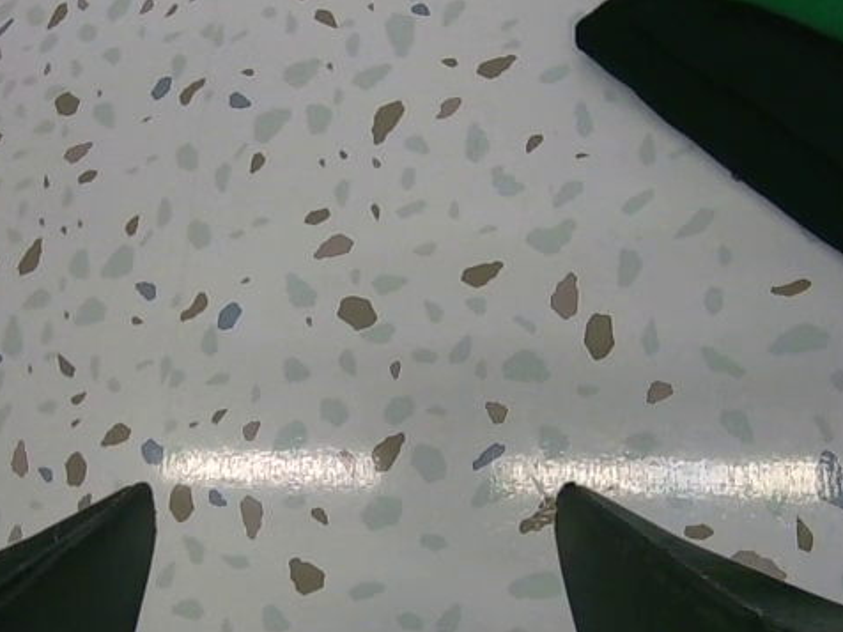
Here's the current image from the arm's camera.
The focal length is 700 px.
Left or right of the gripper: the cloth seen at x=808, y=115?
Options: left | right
right
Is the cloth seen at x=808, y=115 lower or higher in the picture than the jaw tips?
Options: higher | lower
higher
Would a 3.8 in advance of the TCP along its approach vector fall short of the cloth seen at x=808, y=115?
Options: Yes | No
Yes
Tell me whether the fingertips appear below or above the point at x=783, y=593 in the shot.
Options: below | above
above
